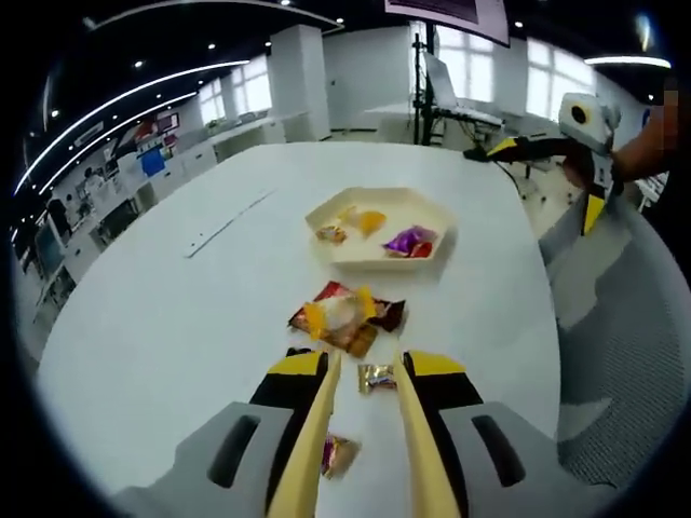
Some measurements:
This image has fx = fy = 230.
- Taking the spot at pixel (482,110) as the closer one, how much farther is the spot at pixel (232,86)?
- 2.0 feet
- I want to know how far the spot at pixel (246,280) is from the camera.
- 0.9 feet
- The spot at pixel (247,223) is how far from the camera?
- 1.3 feet
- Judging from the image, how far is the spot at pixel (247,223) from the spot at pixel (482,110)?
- 15.0 feet
